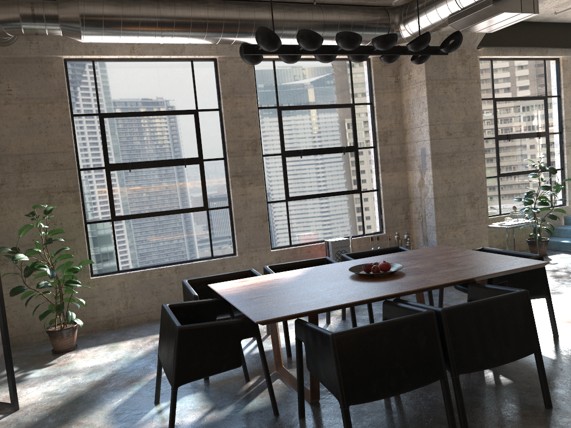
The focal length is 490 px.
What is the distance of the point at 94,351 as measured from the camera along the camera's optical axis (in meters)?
5.03

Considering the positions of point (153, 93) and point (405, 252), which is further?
point (153, 93)

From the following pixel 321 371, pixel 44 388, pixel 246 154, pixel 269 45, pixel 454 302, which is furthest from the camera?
pixel 246 154

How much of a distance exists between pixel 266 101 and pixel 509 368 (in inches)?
170

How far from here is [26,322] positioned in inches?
218

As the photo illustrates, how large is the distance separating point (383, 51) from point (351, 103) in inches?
120

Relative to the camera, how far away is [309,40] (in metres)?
3.44

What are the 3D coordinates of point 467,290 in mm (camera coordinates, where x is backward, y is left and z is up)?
(-4550, -1670, -705)

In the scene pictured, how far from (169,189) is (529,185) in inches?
234

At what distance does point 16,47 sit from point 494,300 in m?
5.30

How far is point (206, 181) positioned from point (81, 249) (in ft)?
5.49

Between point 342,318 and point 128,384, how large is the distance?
2.29 metres

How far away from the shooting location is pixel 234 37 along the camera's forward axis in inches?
222

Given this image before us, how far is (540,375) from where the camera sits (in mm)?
3129

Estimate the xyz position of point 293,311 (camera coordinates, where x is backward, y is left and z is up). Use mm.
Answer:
(-3103, -47, -614)

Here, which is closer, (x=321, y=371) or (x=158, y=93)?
(x=321, y=371)

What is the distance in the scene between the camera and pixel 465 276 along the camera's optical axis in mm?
3620

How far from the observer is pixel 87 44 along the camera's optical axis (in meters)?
5.59

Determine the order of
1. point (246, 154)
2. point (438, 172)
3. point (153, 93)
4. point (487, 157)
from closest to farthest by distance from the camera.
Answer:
1. point (153, 93)
2. point (246, 154)
3. point (438, 172)
4. point (487, 157)

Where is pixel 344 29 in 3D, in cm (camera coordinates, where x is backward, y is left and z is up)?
(-604, -72, 225)

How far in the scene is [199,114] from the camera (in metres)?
6.22

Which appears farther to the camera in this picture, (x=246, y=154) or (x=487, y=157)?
(x=487, y=157)

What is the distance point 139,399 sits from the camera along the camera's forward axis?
3808mm
